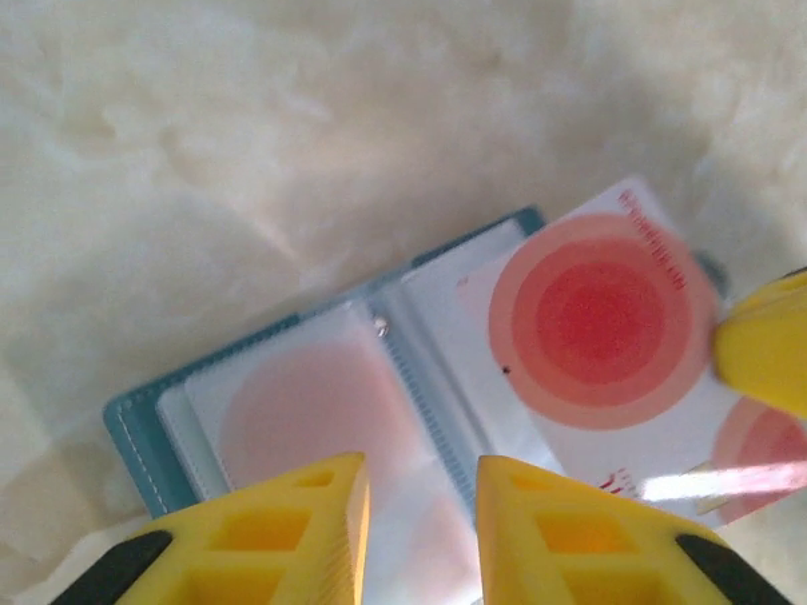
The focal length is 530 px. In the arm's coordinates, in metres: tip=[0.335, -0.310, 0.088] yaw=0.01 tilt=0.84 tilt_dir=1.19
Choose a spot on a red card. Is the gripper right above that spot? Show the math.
Red card: pixel (601, 318)
Going straight down, the gripper lands at: (327, 468)
Offset right in the image ≈ 0.051 m
Offset up in the image ≈ 0.036 m
Image right, in the arm's axes = (cos(yaw), sin(yaw)) = (cos(0.01), sin(0.01)) = (1.000, 0.010)
Image up, in the arm's axes = (-sin(yaw), cos(yaw)) = (-0.010, 1.000)
Move = offset right × image right + offset up × image up = 0.051 × (1.000, 0.010) + 0.036 × (-0.010, 1.000) = (0.051, 0.037) m
Target = tip + move = (0.335, -0.310) + (0.051, 0.037) = (0.386, -0.273) m
Length of the move = √(0.051² + 0.037²) = 0.063 m
Lined up (within 0.02 m)? 0.063 ≥ 0.02, so no
